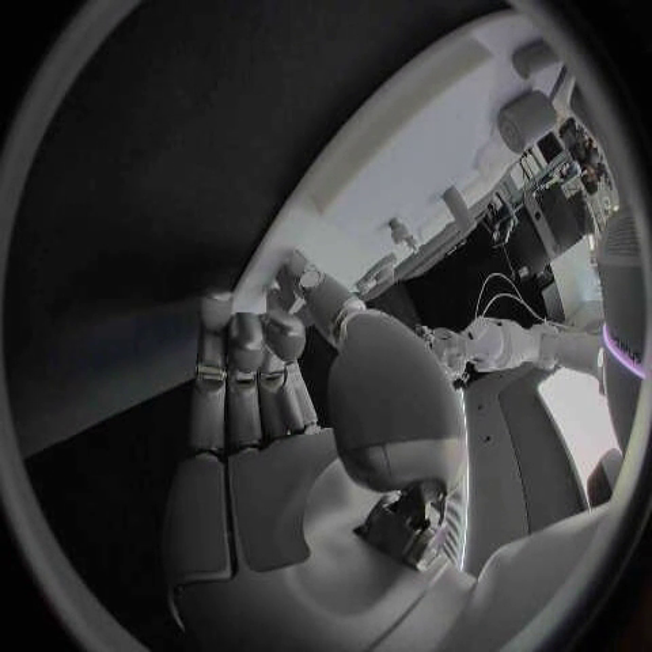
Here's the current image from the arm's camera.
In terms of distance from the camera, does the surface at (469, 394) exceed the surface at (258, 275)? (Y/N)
Y

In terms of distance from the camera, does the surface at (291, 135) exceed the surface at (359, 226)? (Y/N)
N

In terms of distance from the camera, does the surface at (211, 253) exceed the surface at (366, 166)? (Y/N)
Y

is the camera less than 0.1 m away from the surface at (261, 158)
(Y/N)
Y

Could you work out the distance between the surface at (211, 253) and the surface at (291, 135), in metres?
0.063

